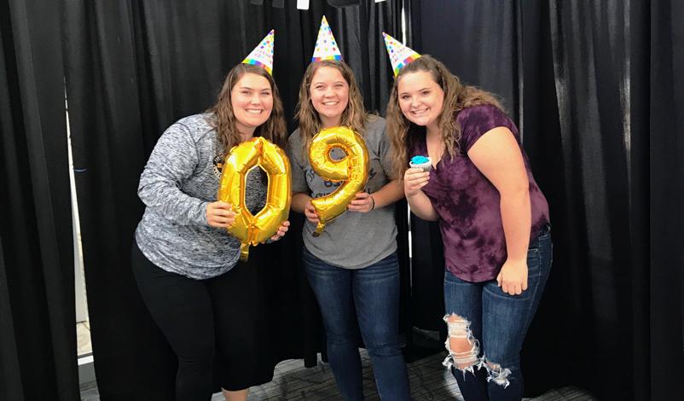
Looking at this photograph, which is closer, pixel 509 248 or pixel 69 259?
pixel 509 248

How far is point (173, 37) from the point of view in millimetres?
2188

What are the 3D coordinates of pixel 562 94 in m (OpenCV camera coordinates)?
(0.93, -0.45, 2.14)

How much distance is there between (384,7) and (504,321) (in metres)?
1.78

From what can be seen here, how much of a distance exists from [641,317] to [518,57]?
1224 mm

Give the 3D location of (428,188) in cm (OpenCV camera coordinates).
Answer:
(29, -4, 171)

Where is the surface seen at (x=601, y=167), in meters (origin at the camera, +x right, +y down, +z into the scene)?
(1.04, -0.13, 2.03)

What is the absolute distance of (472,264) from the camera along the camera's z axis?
166cm

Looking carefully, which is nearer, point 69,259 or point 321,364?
point 69,259

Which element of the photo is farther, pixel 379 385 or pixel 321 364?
pixel 321 364

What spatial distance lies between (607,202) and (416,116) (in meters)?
0.94

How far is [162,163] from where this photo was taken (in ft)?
5.36

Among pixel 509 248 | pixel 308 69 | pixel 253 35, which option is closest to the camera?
pixel 509 248

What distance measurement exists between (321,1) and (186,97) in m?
0.83

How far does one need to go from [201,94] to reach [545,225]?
1.53 m

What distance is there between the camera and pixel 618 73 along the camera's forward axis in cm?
189

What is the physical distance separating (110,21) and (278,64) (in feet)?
2.49

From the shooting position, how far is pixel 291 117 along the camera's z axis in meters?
2.52

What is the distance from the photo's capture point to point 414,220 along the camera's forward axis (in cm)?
281

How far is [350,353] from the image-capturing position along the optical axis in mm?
2020

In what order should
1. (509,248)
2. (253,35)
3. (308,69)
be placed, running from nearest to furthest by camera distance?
(509,248), (308,69), (253,35)

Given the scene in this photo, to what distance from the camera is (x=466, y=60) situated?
2523 millimetres

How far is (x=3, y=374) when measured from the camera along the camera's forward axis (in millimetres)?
1747
